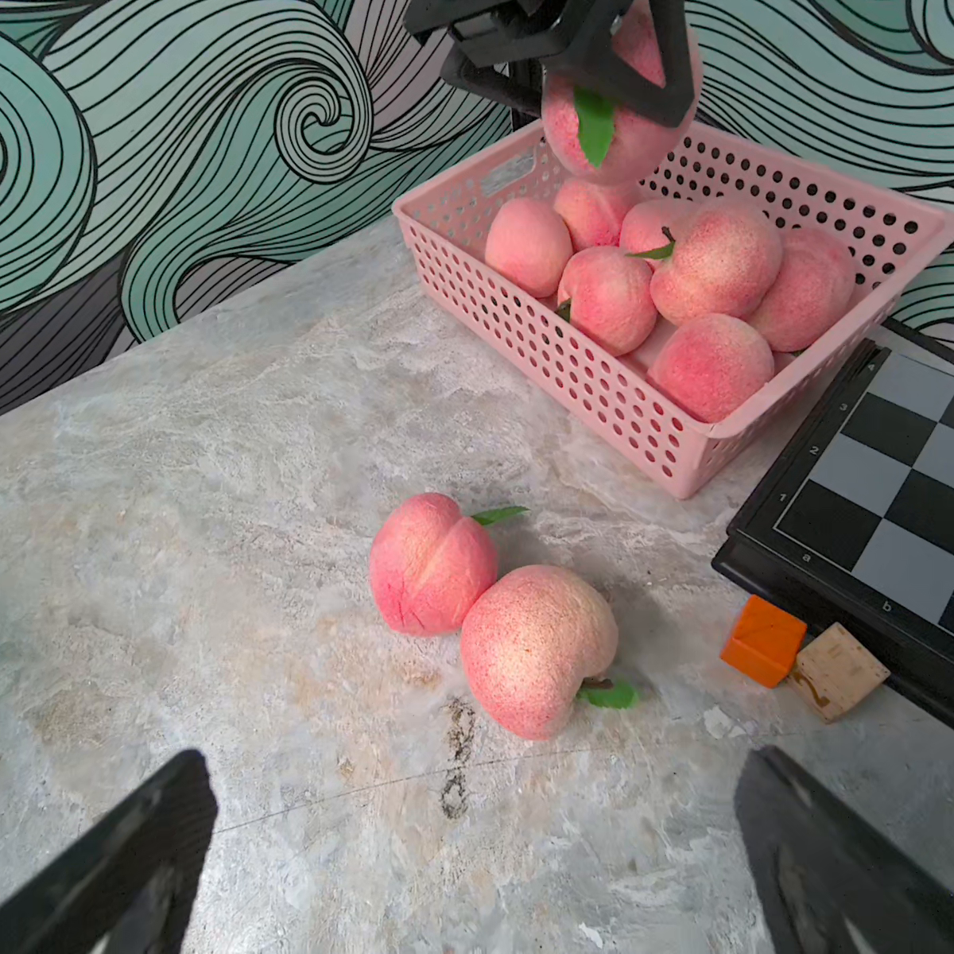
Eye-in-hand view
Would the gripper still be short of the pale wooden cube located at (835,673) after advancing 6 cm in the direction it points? Yes
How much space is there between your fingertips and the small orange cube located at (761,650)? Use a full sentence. The Euclidean distance from the gripper fingertips to the small orange cube located at (761,650) is 238 mm.
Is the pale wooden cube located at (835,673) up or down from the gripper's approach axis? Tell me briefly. Shift down.
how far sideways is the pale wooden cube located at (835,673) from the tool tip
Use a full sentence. To be in line with the pale wooden cube located at (835,673), the fingertips should slide 180 mm to the right.
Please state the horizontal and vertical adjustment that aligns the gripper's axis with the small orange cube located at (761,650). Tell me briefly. Go 150 mm to the right and 111 mm down.
